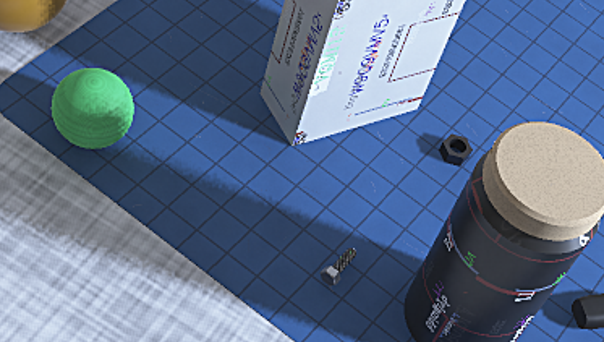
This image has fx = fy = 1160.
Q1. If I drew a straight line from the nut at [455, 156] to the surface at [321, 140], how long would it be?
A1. approximately 3.1 in

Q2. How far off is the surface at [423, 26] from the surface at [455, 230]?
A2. approximately 5.6 in

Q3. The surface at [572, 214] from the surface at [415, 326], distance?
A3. approximately 5.1 in

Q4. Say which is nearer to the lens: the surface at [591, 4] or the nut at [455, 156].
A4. the nut at [455, 156]

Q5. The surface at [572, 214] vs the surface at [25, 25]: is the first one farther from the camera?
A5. nope

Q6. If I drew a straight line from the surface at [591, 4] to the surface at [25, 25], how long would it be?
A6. approximately 15.0 in

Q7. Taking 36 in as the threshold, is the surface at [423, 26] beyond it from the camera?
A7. nope

